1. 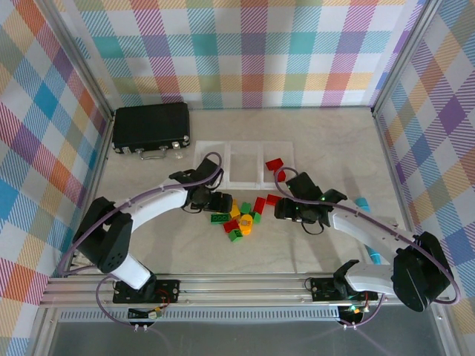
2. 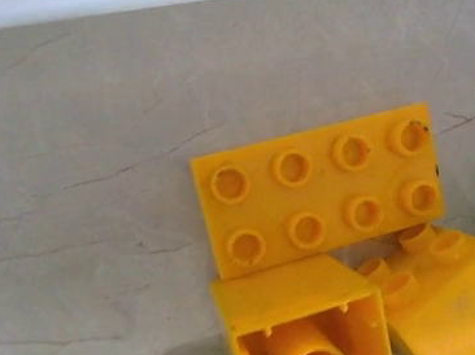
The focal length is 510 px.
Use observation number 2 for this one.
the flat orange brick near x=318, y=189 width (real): 3.1 cm
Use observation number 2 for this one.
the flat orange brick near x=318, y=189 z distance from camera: 12.9 cm
